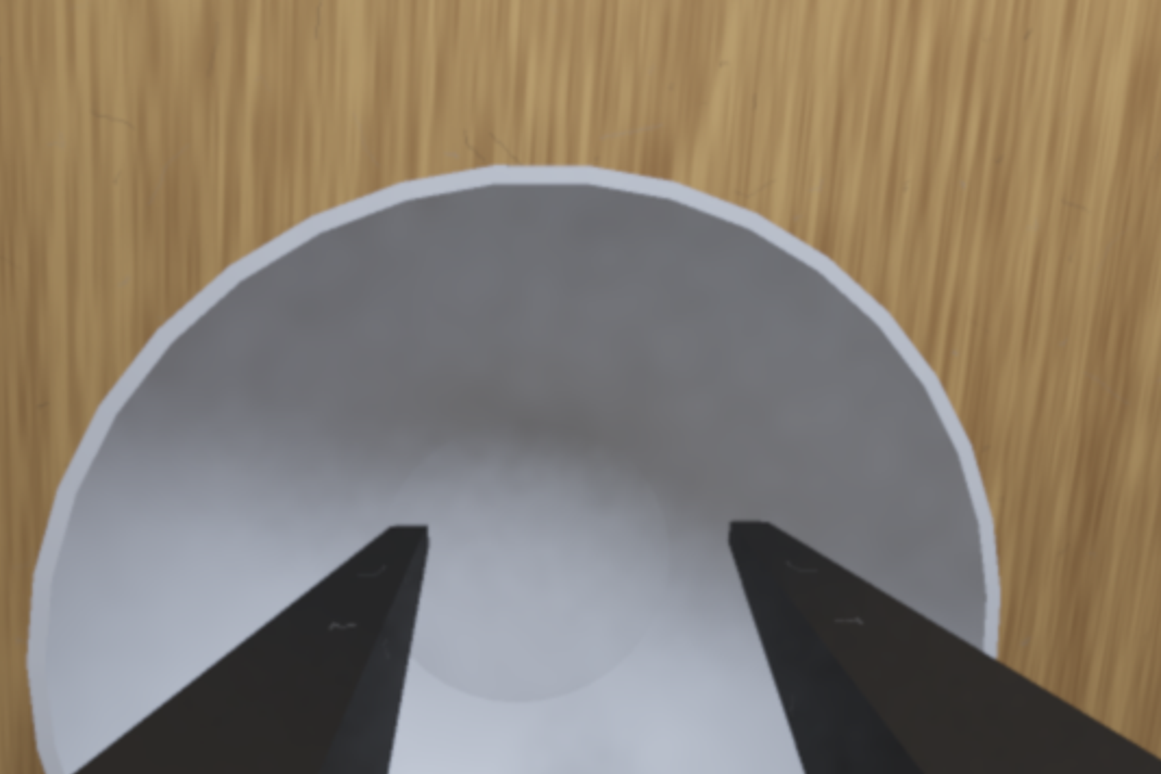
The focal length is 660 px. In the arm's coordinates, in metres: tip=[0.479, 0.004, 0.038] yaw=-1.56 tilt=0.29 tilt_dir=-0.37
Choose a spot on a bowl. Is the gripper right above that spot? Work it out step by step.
Bowl: at (553, 516)
Spot straight below the gripper: (542, 462)
Offset right in the image ~ 0.003 m
Offset up in the image ~ -0.015 m
Image right, in the arm's axes = (cos(yaw), sin(yaw)) = (cos(-1.56), sin(-1.56)) = (0.011, -1.000)
Image up, in the arm's axes = (-sin(yaw), cos(yaw)) = (1.000, 0.011)
Move = offset right * image right + offset up * image up = 0.003 * (0.011, -1.000) + (-0.015) * (1.000, 0.011) = (-0.015, -0.003) m
Goal = tip + move = (0.479, 0.004) + (-0.015, -0.003) = (0.464, 0.001) m
Length of the move = sqrt((-0.015)**2 + (-0.003)**2) = 0.015 m
Lined up (within 0.02 m)? 0.015 < 0.02, so yes
